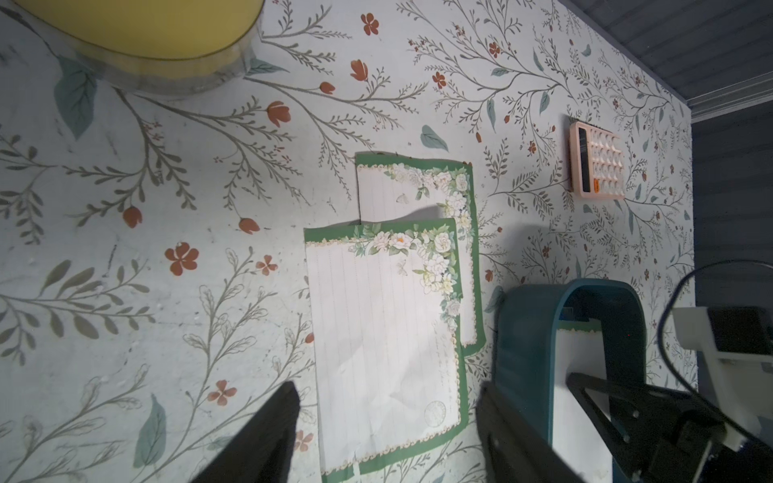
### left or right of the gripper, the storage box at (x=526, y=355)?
Right

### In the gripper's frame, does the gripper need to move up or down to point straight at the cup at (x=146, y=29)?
Up

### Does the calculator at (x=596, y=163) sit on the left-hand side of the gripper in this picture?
No

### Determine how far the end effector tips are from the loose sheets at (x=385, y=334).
11.9 centimetres

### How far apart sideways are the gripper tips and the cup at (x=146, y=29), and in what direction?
Left by 9.1 centimetres

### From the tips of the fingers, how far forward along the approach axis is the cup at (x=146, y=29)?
6.4 centimetres

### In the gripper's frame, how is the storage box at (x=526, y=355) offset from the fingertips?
Right by 11.8 centimetres, down by 9.5 centimetres and forward by 10.0 centimetres

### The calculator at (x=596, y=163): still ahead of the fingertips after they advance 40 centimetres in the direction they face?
No

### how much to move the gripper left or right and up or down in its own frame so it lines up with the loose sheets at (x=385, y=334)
Left by 0.1 centimetres and down by 6.9 centimetres

